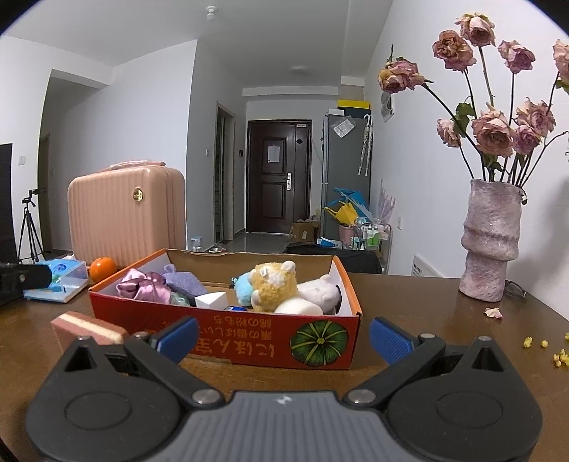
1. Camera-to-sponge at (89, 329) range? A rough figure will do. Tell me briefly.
The camera is 0.19 metres from the sponge at (89, 329).
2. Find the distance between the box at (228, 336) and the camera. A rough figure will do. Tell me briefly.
The depth is 0.26 metres.
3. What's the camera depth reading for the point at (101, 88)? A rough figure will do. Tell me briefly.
Somewhere near 2.35 metres.
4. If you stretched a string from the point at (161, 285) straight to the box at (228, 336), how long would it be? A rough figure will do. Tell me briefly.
It comes to 0.12 metres.
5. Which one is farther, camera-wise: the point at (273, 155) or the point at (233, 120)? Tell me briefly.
That would be the point at (273, 155).
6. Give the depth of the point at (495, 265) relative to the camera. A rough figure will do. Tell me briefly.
0.40 metres, roughly.
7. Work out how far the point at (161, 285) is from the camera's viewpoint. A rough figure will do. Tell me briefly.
About 0.30 metres.
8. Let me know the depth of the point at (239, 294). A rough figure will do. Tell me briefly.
Approximately 0.40 metres.
